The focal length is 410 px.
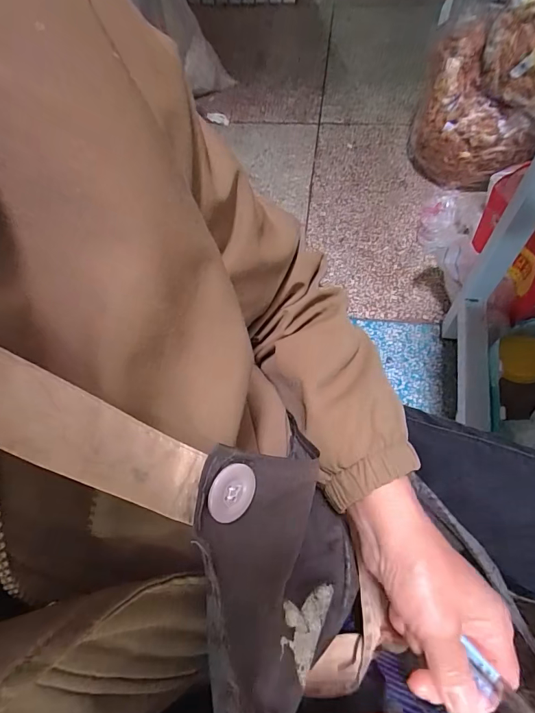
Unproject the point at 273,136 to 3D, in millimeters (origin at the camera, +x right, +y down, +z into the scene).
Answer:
(25, -821, 1611)

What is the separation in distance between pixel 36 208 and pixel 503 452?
35.2cm

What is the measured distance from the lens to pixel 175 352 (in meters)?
0.154

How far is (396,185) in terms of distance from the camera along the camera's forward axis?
4.425 ft

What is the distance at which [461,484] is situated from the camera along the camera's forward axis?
1.053 feet

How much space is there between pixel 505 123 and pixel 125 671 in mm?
1404

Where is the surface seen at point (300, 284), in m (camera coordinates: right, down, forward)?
(0.024, -0.051, 0.299)

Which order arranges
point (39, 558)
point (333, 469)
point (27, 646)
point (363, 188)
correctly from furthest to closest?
point (363, 188), point (333, 469), point (39, 558), point (27, 646)

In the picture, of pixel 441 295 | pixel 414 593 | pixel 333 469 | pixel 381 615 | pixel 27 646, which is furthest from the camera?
pixel 441 295

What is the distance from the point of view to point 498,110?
1.116 metres

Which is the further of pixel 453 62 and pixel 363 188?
pixel 363 188

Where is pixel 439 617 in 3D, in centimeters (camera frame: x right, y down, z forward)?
(9.6, 14.5, 21.3)

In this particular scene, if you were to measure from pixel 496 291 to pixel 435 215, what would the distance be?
37.7cm

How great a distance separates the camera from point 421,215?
4.103 feet

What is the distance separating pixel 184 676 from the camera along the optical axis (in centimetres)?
16.9

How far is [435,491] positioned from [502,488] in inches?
1.99

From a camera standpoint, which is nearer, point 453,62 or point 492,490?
point 492,490

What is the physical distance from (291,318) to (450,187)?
1.220m

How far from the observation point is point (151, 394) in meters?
0.153

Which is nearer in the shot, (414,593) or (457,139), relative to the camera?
(414,593)

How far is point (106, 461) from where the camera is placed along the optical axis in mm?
131

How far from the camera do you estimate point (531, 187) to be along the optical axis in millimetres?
695
